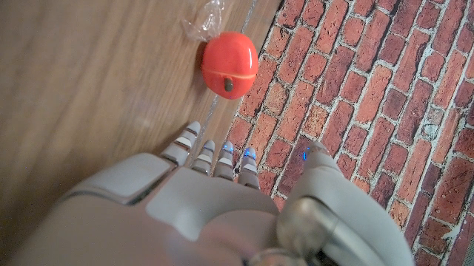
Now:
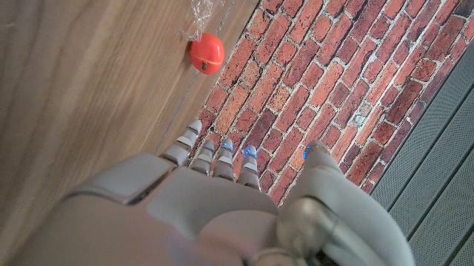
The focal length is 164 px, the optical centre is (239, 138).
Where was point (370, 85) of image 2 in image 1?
[434, 84]
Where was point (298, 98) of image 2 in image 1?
[339, 116]
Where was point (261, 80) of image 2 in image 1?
[290, 103]
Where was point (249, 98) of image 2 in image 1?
[278, 126]
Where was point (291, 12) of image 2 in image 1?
[312, 22]
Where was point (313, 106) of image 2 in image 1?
[362, 122]
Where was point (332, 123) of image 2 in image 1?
[393, 140]
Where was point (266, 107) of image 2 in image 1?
[301, 134]
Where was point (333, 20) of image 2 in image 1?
[365, 20]
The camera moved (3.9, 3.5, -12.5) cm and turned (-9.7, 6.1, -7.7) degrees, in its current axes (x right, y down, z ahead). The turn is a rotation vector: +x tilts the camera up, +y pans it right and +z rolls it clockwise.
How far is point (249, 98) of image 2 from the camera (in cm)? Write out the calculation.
Same point in image 1: (278, 126)
Lens distortion: small
Without the rotation = (278, 126) rotated by (9.7, -6.1, 7.7) degrees = (264, 102)
Disparity in x = 264 − 249 = 15 px
Pixels from centre = 264 − 239 = 25 px
Depth = (focal length × move right − pixels from centre × move ahead) ÷ disparity = (164 × 3.9 − 25 × (-12.5)) ÷ 15 = (639.6 − (-312.5)) ÷ 15 = 952.1 ÷ 15 = 63.5 cm
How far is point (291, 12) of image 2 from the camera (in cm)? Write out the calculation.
Same point in image 1: (312, 22)
Lens distortion: small, but non-square pixels can throw off triangulation
Depth by eye ≈ 61.5 cm
